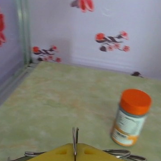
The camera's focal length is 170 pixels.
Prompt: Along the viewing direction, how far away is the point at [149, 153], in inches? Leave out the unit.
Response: 13.2

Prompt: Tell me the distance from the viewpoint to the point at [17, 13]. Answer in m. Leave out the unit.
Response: 0.571

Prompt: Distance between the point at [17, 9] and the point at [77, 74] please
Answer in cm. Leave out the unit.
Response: 28.9

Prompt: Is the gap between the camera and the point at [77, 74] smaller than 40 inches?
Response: Yes

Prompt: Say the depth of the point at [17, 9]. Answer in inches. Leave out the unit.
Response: 22.2

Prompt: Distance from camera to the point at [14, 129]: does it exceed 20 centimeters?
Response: Yes

